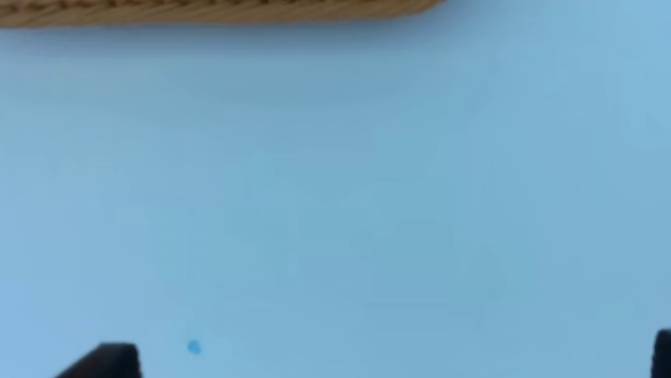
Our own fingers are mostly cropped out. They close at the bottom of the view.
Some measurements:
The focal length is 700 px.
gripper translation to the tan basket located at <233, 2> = left 2.8 inches; up 1.1 inches; forward 9.9 inches
